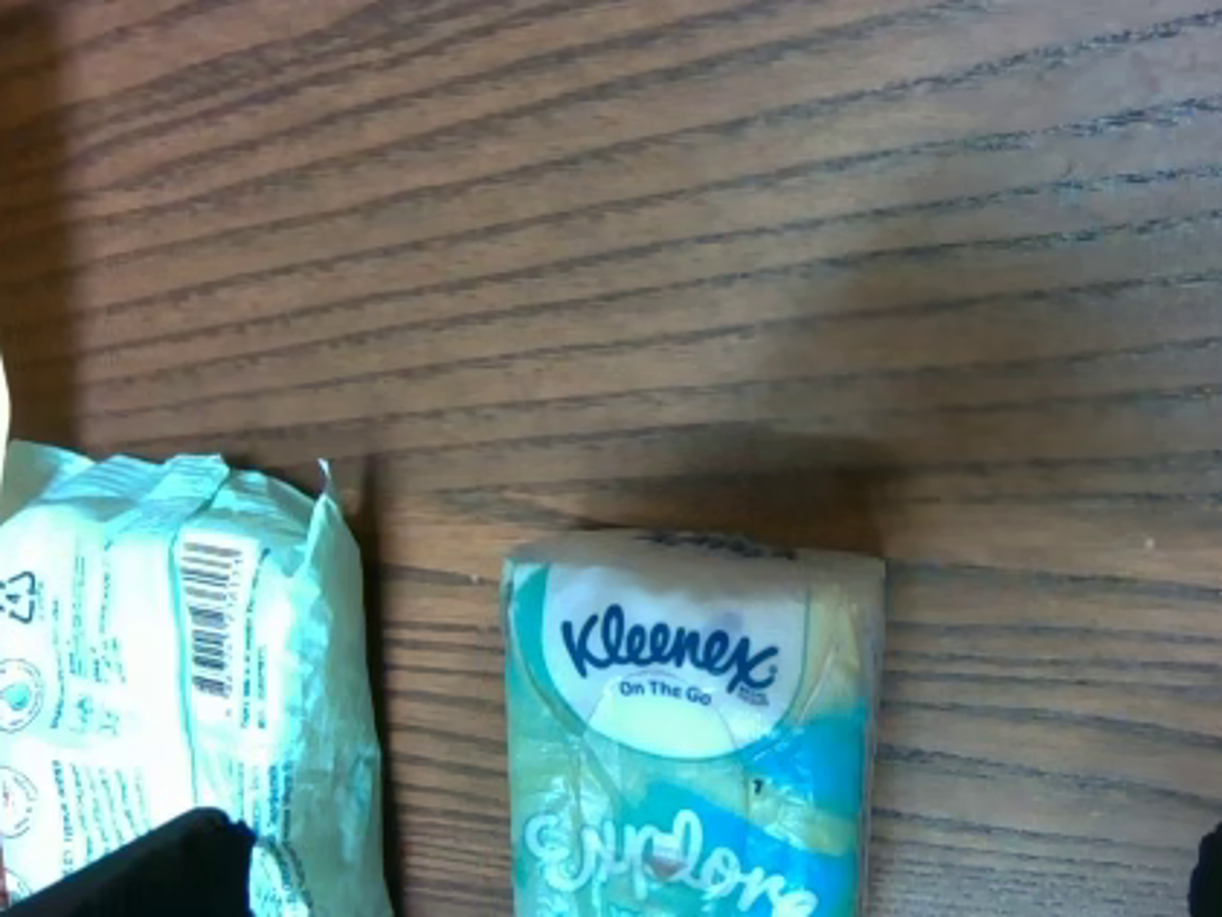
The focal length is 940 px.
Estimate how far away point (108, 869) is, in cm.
7.6
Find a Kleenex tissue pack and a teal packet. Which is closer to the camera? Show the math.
Kleenex tissue pack: at (692, 784), depth ~ 12.5 cm
Teal packet: at (172, 724), depth ~ 15.5 cm
Compare the depths: 12.5 < 15.5
Closer: Kleenex tissue pack
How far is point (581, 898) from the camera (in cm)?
13.4
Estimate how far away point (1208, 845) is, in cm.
9.3
